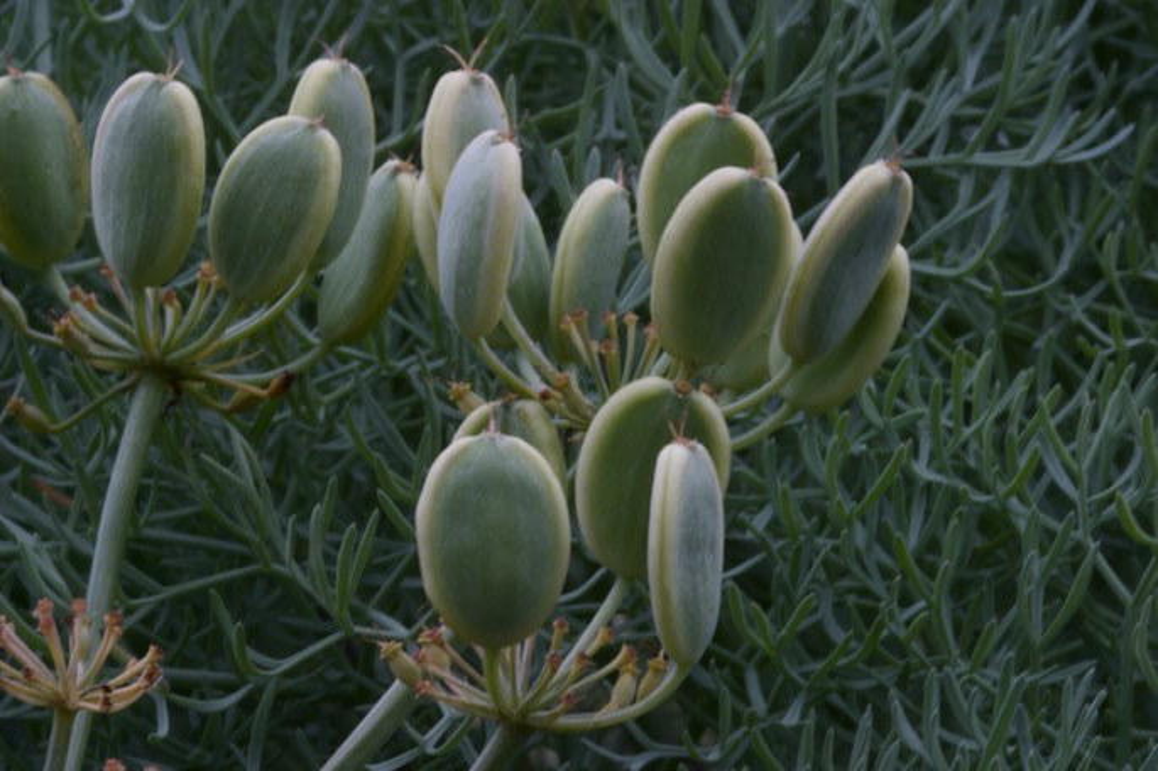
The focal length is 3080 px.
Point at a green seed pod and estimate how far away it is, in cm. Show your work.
Position in the image: (685, 550)
Endpoints: (685, 442), (685, 667)
Span in the image = 667 - 442 = 225 px
True span ≈ 1.6 cm
Depth = focal length * true span / span in the image = 3080 * 1.6 / 225 = 21.9 cm
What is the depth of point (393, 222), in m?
0.25
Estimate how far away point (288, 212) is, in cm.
23.8
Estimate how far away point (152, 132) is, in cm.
23.7
